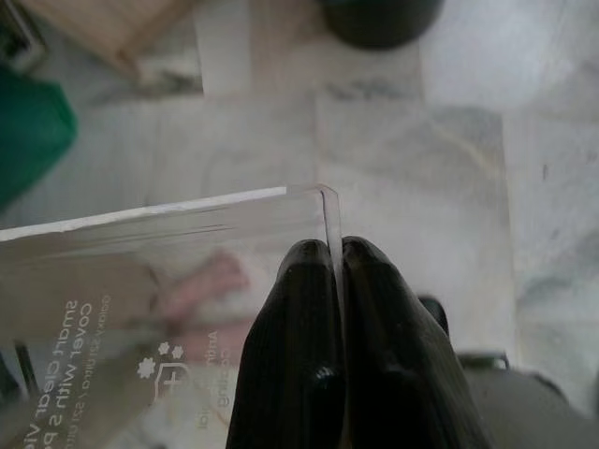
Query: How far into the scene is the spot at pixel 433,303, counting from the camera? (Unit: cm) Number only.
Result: 63.3
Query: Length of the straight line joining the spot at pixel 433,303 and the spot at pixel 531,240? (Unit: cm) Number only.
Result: 19.4
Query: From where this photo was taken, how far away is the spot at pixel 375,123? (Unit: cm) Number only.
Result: 70.1
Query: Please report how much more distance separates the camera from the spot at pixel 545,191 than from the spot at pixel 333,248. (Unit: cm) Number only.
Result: 53.4
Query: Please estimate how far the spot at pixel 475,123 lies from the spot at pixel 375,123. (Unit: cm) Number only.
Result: 17.6
